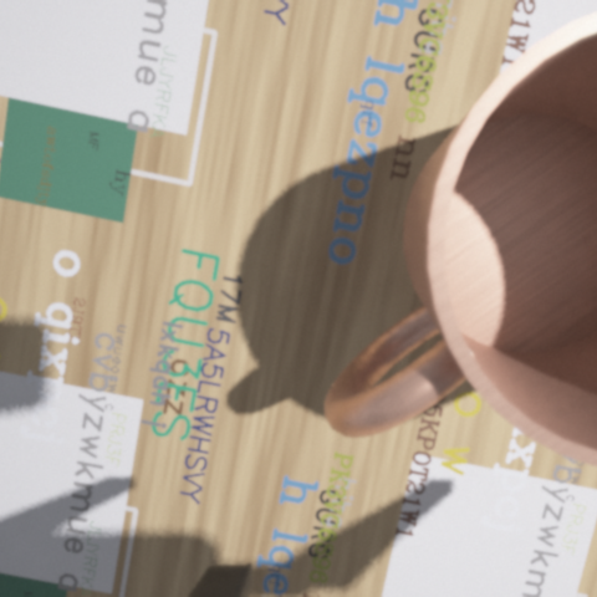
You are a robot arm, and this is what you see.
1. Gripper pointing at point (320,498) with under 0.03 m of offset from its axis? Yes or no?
No
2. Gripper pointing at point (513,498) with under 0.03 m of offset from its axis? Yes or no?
No
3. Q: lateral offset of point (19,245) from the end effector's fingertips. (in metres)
Left: 0.148 m
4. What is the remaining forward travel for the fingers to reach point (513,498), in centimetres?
9.7 cm
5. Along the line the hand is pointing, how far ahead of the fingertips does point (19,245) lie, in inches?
4.1 in
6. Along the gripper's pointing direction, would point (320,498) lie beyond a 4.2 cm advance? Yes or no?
Yes
